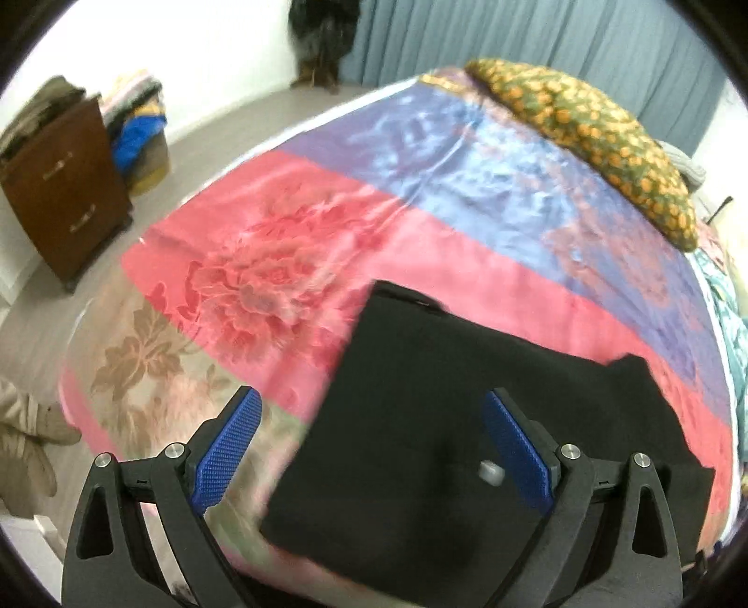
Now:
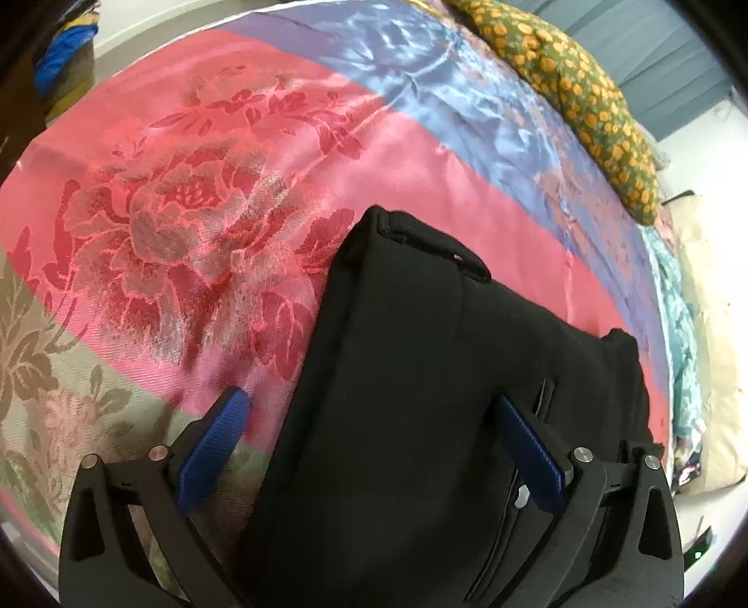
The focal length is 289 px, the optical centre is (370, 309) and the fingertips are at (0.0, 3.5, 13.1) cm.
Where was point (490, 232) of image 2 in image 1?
[486, 290]
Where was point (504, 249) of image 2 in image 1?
[499, 302]
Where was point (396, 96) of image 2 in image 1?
[414, 193]
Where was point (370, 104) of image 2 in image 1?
[391, 206]
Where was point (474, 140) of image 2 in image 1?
[482, 216]
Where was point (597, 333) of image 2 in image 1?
[603, 358]
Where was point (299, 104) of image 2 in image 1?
[340, 215]
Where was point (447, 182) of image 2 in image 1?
[451, 257]
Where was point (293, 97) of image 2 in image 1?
[336, 210]
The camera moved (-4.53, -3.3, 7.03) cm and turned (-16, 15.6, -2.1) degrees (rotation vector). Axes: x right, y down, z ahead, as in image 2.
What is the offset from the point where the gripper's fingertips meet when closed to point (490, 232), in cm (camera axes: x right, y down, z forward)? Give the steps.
Match in image 1: (486, 290)
Lens distortion: small
Without the rotation = (486, 290) rotated by (16, -15.6, 2.1) degrees = (407, 212)
Parallax in x = 407 − 490 = -83 px
Pixels from centre = 407 − 370 = 37 px
Depth = (focal length × move right − pixels from centre × move ahead) ÷ parallax = (289 × (-4.53) − 37 × 7.03) ÷ (-83) = (-1309.17 − 260.11) ÷ (-83) = -1569.28 ÷ (-83) = 18.9 cm
Right of the camera ≈ 8.6 cm
Down from the camera ≈ -5.5 cm
Offset = (right, down, depth) − fingertips = (8.6, -5.5, 18.9) − (0.0, 3.5, 13.1) = (8.6, -9.0, 5.8) cm
Between the fingers? no
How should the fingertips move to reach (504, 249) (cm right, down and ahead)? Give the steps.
Match in image 1: (499, 302)
Lens distortion: small
Without the rotation = (499, 302) rotated by (16, -15.6, 2.1) degrees = (418, 225)
Parallax in x = 418 − 504 = -86 px
Pixels from centre = 418 − 370 = 48 px
Depth = (focal length × move right − pixels from centre × move ahead) ÷ parallax = (289 × (-4.53) − 48 × 7.03) ÷ (-86) = (-1309.17 − 337.44) ÷ (-86) = -1646.61 ÷ (-86) = 19.1 cm
Right of the camera ≈ 9.7 cm
Down from the camera ≈ -4.4 cm
Offset = (right, down, depth) − fingertips = (9.7, -4.4, 19.1) − (0.0, 3.5, 13.1) = (9.7, -7.9, 6.0) cm
Between the fingers? no
